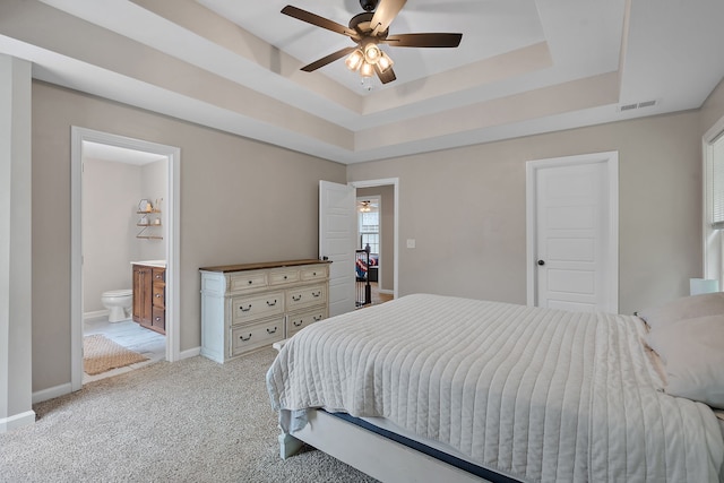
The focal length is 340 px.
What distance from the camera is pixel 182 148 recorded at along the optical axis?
10.9 ft

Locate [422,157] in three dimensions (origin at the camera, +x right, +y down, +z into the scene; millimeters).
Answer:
(821, -1136, 4559)

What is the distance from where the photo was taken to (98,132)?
2.74m

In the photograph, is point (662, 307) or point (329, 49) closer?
point (662, 307)

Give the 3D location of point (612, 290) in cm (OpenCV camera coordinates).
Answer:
(251, 49, 336)

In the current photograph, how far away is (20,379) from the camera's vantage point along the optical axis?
2.16 meters

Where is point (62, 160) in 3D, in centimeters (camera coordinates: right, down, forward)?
(-229, -62, 257)

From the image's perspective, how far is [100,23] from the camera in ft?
7.33

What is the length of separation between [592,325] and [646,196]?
82.1 inches

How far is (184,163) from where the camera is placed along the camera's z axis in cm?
333

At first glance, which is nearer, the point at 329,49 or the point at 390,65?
the point at 390,65

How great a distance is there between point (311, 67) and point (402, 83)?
138 cm

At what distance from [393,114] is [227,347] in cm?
309

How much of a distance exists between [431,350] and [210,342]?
269 cm

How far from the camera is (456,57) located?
303cm

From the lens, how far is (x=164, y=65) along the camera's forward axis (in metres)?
2.59

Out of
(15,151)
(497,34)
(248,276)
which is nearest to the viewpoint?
(15,151)

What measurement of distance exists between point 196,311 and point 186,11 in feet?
8.61

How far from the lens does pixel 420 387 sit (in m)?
1.34

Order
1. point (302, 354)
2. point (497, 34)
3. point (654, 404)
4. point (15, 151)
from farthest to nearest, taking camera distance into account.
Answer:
1. point (497, 34)
2. point (15, 151)
3. point (302, 354)
4. point (654, 404)

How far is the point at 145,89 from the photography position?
2623 mm

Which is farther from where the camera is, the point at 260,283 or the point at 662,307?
the point at 260,283

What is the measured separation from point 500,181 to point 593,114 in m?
1.09
